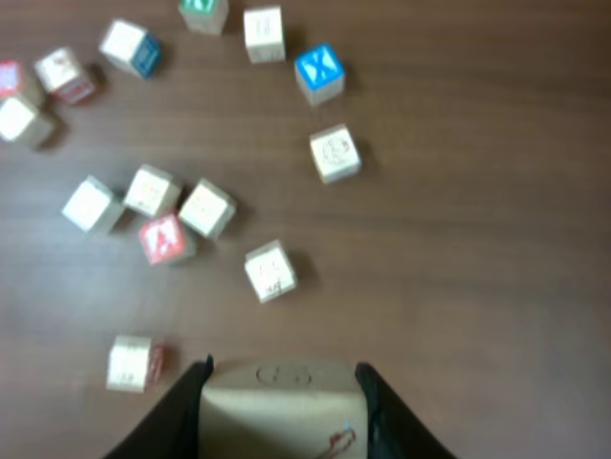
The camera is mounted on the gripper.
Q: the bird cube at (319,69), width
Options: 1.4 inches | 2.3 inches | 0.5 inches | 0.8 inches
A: 1.4 inches
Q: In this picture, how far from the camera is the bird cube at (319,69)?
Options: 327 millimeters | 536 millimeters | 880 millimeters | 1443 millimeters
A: 327 millimeters
